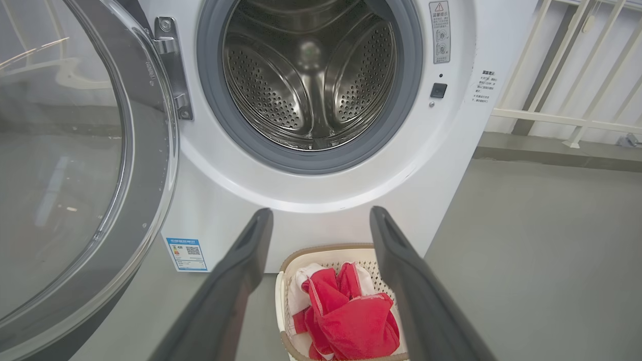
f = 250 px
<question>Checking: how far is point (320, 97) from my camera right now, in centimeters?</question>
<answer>65.2 centimeters or so.</answer>
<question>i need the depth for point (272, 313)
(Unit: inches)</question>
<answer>Roughly 20.0 inches.</answer>
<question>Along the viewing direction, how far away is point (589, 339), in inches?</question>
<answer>The depth is 19.4 inches.</answer>
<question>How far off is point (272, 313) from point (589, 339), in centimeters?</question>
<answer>Approximately 66.7 centimeters.</answer>
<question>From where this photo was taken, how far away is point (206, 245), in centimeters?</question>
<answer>Estimated at 49.4 centimeters.</answer>
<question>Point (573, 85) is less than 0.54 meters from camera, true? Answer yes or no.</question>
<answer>no</answer>
